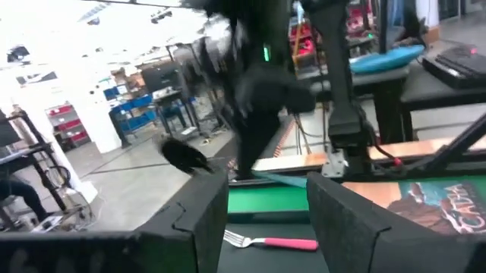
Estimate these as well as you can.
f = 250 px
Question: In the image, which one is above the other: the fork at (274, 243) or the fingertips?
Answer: the fingertips

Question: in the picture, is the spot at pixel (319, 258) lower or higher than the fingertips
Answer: lower

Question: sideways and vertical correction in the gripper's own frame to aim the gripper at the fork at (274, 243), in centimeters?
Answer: right: 4.3 cm; down: 28.3 cm

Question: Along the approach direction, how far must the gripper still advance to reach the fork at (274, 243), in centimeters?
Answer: 26.6 cm

